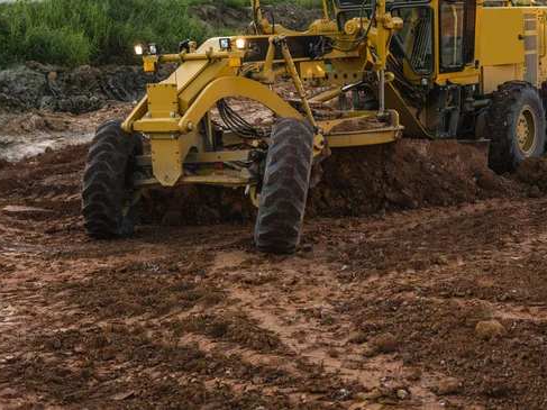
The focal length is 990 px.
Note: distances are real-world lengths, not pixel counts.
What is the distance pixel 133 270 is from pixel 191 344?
6.30ft

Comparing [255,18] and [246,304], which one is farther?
[255,18]

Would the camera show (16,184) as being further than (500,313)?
Yes

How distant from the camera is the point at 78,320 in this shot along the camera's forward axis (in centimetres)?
651

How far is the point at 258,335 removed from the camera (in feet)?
19.6

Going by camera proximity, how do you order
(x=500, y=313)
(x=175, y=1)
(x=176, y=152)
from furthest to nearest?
(x=175, y=1) → (x=176, y=152) → (x=500, y=313)

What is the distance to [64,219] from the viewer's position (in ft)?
32.8

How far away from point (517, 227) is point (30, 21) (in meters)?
12.0

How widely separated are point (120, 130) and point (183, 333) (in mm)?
3141

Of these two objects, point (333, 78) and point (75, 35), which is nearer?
point (333, 78)

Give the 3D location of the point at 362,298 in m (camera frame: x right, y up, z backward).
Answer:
(0.60, -0.63, -6.69)

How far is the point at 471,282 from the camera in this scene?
22.4ft

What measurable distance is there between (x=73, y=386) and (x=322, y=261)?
292 centimetres

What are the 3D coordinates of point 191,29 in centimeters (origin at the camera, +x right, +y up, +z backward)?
(-176, 376, -2127)

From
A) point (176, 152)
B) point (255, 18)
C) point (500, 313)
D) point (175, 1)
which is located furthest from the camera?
point (175, 1)

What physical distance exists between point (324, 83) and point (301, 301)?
4133mm

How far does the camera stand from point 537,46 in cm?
1259

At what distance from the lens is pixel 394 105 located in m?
10.8

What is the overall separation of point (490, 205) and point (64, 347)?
17.5ft

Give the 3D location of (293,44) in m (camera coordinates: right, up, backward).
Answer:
(0.19, 1.52, -9.36)

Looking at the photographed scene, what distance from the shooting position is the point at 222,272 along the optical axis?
7.56 m

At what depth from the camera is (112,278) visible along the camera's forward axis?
7523 millimetres

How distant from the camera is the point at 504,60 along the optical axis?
11906 mm
